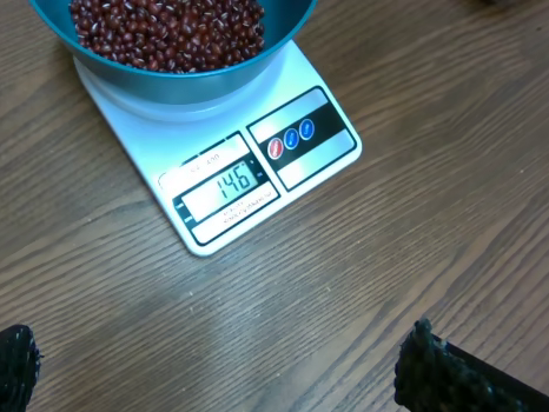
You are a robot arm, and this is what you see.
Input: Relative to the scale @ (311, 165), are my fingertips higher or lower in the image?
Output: Lower
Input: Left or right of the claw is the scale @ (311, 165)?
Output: Right
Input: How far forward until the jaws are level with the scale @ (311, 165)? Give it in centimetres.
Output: 19.4cm
